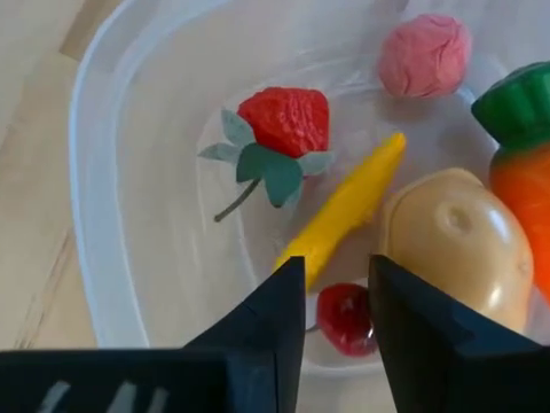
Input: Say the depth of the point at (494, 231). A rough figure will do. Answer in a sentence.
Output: From the lens, the point at (494, 231) is about 0.09m away.
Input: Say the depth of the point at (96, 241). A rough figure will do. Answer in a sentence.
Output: From the lens, the point at (96, 241) is about 0.14m away.
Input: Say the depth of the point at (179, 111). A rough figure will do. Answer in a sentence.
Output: From the lens, the point at (179, 111) is about 0.14m away.
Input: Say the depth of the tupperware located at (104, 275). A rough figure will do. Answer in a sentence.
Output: From the lens, the tupperware located at (104, 275) is about 0.14m away.
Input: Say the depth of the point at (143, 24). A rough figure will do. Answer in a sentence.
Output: From the lens, the point at (143, 24) is about 0.14m away.
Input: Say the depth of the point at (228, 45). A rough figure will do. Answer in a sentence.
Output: From the lens, the point at (228, 45) is about 0.14m away.
